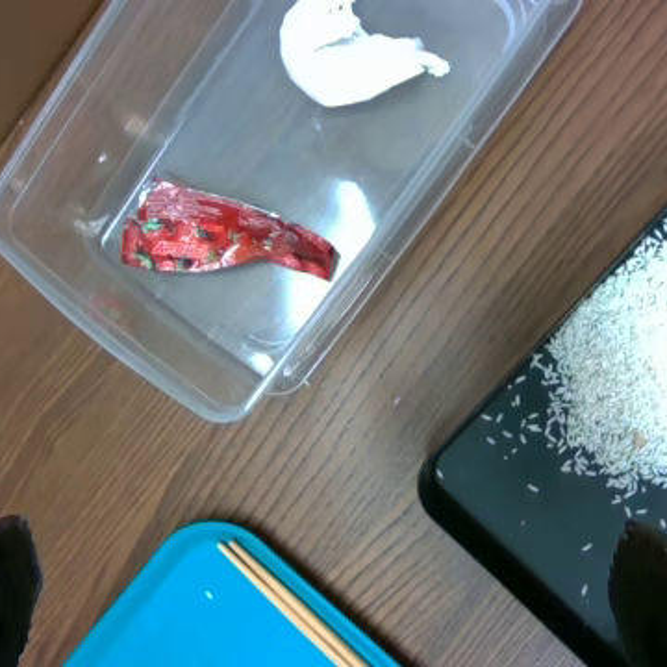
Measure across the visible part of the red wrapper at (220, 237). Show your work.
Real size ≈ 13.1 cm
Opposite edges: (131, 219), (334, 260)
Apparent size = √((334 − 131)² + (260 − 219)²) = 207 px
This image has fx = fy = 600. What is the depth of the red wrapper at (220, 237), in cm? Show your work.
Distance = focal length × real size ÷ apparent size = 600 × 13.1 ÷ 207 = 38.0 cm
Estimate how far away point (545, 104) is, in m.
0.368
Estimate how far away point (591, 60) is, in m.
0.363
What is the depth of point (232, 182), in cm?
40.1
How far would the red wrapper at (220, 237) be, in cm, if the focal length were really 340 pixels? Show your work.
Distance = focal length × real size ÷ apparent size = 340 × 13.1 ÷ 207 = 21.5 cm
